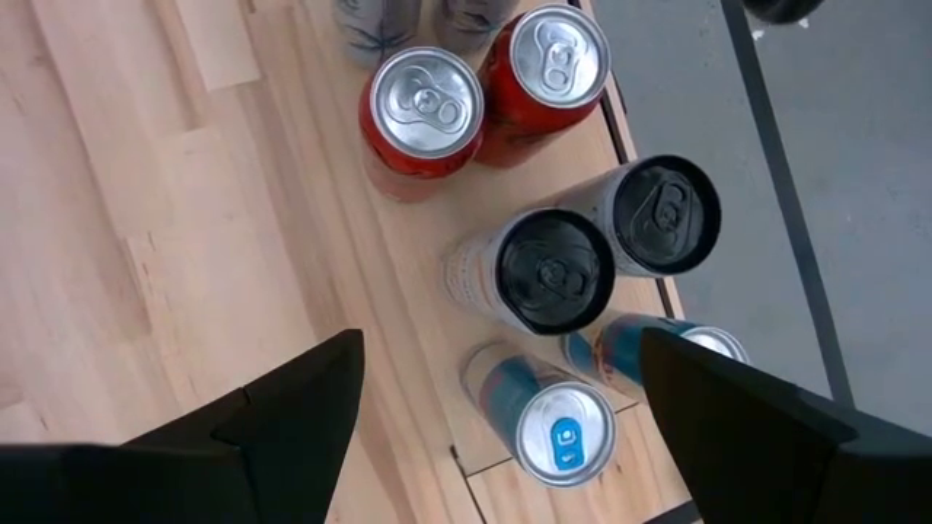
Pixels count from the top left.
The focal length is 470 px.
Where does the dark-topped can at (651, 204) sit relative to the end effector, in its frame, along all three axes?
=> Right by 7.6 centimeters; up by 0.5 centimeters; forward by 11.7 centimeters.
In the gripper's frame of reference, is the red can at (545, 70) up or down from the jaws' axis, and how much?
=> Up by 6.4 centimeters.
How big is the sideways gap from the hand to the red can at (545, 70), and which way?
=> Right by 3.1 centimeters.
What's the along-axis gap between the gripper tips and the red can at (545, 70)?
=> 16.2 centimeters.
